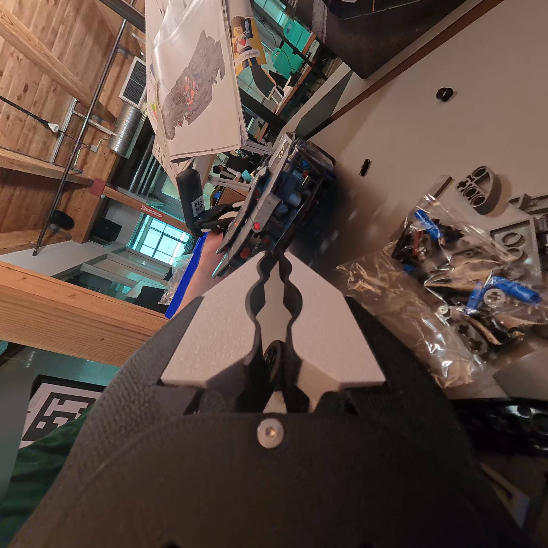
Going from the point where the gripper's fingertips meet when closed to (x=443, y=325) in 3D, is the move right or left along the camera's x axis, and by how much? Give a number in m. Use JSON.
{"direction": "right", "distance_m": 0.080}

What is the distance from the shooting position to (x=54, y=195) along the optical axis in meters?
4.182

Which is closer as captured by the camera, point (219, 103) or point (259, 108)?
point (219, 103)

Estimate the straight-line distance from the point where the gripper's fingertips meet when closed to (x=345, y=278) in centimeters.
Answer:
7.0

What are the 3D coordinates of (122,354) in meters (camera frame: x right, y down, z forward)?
(-0.551, 0.293, 0.834)

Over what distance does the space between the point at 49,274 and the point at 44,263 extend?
1.190ft

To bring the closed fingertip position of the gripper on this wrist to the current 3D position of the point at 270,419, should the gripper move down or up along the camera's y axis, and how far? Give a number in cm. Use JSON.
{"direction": "down", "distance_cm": 4.8}

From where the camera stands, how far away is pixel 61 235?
4.453 metres

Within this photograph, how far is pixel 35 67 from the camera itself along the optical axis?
2.873 meters

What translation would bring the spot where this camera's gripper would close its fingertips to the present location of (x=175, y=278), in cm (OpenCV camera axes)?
(-32.3, 2.9, 60.2)

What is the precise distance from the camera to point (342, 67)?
18.84 inches

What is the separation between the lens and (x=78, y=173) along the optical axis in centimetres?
436.6

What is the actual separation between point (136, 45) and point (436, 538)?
6.054 meters

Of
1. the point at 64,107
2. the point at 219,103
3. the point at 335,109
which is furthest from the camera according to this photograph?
the point at 64,107

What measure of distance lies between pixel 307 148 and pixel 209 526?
185 mm

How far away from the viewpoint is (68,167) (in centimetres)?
340.3

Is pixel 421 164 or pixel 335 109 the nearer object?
pixel 421 164

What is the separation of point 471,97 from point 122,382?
245mm

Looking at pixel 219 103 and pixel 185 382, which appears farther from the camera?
pixel 219 103

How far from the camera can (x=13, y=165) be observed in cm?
271.4

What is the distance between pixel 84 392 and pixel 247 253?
3.757 feet

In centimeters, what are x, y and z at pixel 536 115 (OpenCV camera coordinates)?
(13.0, -7.8, 11.3)

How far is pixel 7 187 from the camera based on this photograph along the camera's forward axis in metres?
3.231

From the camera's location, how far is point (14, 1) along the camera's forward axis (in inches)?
92.37

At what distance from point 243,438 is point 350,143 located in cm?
32.8

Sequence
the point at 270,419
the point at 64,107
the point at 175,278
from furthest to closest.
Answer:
the point at 64,107
the point at 175,278
the point at 270,419

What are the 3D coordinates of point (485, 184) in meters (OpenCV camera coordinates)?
(0.109, -0.046, 0.118)
